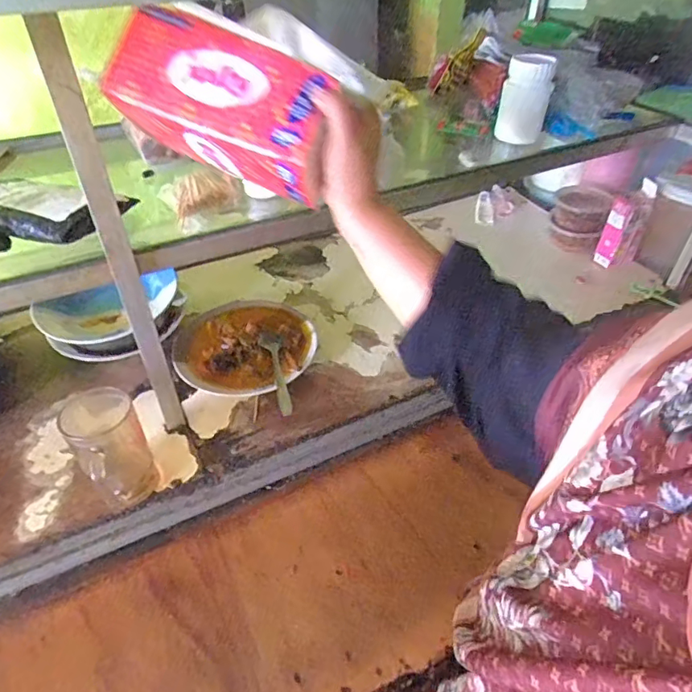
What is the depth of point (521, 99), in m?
0.675
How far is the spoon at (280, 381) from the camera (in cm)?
70.6
